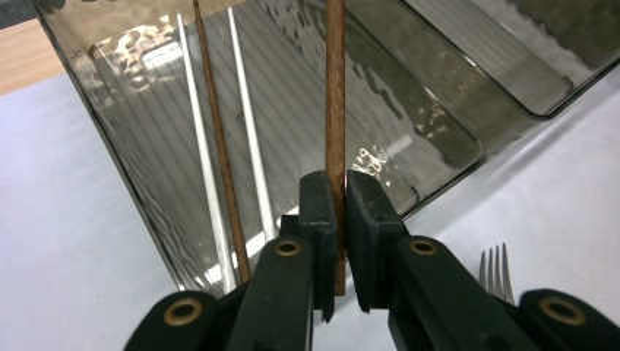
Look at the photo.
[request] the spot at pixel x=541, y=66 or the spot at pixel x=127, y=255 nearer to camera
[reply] the spot at pixel x=127, y=255
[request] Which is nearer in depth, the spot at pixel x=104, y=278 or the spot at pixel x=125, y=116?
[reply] the spot at pixel x=104, y=278
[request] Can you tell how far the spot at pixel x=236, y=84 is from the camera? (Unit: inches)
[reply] about 9.9 inches
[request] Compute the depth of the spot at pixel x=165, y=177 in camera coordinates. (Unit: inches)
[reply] about 8.6 inches
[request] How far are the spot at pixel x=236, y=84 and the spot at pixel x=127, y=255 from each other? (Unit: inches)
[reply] about 5.7 inches
